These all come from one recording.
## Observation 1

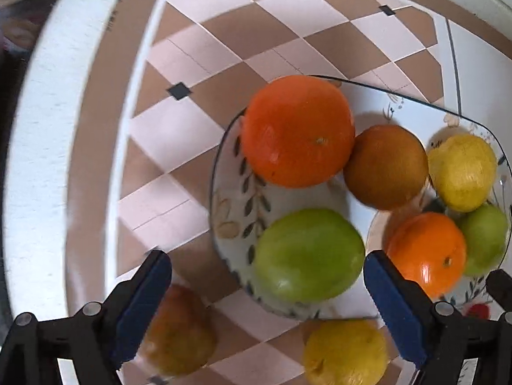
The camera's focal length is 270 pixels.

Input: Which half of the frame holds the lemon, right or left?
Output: right
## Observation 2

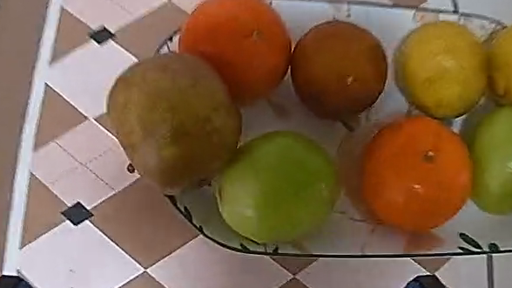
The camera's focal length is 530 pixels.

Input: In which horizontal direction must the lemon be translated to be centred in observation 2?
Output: left
